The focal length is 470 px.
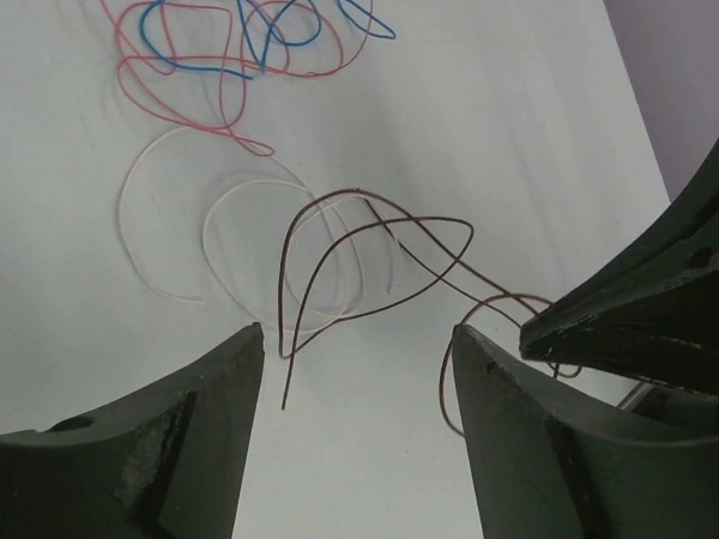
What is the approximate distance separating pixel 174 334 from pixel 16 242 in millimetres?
84

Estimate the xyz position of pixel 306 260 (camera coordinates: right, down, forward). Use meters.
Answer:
(-0.035, -0.006, 0.305)

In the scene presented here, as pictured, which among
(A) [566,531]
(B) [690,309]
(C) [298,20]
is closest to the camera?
(A) [566,531]

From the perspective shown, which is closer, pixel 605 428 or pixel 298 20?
pixel 605 428

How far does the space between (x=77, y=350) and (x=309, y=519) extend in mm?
159

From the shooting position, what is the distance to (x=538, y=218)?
46.3 centimetres

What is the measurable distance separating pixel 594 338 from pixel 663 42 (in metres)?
0.671

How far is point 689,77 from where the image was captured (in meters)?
0.654

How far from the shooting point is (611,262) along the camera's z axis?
0.203 metres

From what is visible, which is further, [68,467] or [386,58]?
[386,58]

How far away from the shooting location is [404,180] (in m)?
0.369

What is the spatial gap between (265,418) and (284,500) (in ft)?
0.157

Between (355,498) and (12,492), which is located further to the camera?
(355,498)

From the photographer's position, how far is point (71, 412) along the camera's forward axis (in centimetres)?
21.6

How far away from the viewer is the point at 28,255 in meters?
0.219

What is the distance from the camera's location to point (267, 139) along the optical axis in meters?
0.306

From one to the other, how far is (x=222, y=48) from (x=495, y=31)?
310 mm

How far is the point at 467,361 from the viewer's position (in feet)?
0.423

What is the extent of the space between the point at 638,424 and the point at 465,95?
16.20 inches

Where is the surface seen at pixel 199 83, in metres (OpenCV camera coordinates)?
(-0.098, -0.114, 0.287)

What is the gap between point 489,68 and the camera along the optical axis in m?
0.465

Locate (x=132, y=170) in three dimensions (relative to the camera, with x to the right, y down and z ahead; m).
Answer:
(-0.123, -0.054, 0.254)

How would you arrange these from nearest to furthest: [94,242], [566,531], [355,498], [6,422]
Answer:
[566,531] → [6,422] → [94,242] → [355,498]
